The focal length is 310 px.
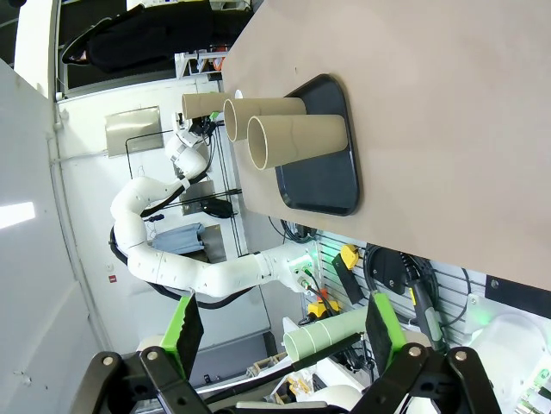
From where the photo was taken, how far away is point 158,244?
3933 mm

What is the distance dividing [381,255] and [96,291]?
432.7 cm

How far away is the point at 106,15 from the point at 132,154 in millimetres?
2174

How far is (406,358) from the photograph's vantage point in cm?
9.2

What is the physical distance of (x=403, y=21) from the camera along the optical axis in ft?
1.106

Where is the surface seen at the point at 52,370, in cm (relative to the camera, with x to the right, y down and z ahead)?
(-206.3, 142.2, 206.3)

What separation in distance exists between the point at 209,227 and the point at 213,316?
133.1cm

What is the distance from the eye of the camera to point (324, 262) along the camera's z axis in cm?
100.8

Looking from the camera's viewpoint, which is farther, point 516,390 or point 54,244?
point 54,244

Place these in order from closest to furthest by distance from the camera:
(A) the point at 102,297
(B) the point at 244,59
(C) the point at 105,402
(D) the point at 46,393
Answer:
(C) the point at 105,402 → (B) the point at 244,59 → (D) the point at 46,393 → (A) the point at 102,297

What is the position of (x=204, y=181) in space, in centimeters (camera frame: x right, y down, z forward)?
(-104.5, -47.1, 436.4)

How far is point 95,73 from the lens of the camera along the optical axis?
12.240 feet

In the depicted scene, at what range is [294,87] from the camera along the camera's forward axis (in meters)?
0.651

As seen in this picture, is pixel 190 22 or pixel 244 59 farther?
pixel 190 22

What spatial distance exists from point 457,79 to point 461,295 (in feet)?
1.339

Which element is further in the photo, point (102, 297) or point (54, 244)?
point (102, 297)

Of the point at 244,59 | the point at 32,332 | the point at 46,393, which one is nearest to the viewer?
the point at 244,59

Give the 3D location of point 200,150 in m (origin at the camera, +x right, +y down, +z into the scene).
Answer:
(-0.300, -0.248, 1.167)

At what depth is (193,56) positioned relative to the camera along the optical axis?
2806 mm

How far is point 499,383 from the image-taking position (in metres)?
0.340

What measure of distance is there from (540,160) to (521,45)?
0.118 metres

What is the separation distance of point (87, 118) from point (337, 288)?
4.256m

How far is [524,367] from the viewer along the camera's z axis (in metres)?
0.334
